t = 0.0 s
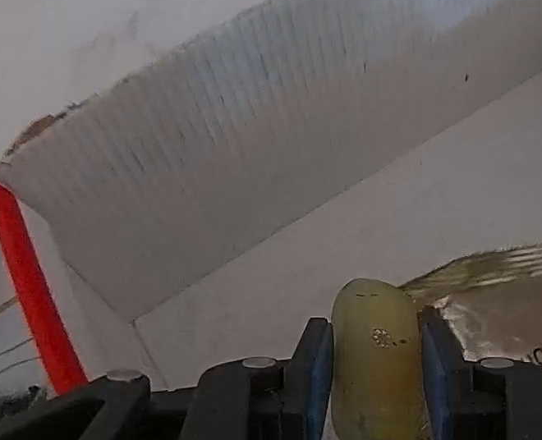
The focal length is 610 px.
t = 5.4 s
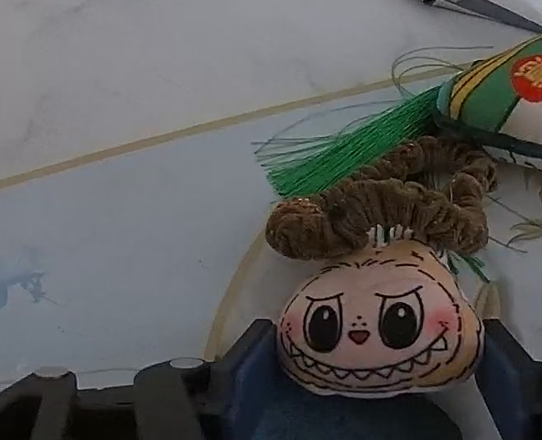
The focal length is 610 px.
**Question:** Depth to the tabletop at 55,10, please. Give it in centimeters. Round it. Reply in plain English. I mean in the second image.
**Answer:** The picture puts the tabletop at 55,10 at a depth of 26 cm.

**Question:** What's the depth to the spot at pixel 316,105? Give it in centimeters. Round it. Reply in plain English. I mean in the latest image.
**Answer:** The z-distance from the camera to the spot at pixel 316,105 is 22 cm.

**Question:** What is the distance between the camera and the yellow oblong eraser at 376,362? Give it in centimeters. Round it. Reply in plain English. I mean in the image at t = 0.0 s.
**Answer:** The yellow oblong eraser at 376,362 appears at a camera distance of 15 cm.

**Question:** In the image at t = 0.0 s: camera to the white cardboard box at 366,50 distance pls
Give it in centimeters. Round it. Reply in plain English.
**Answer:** The camera sees the white cardboard box at 366,50 at a depth of 21 cm.

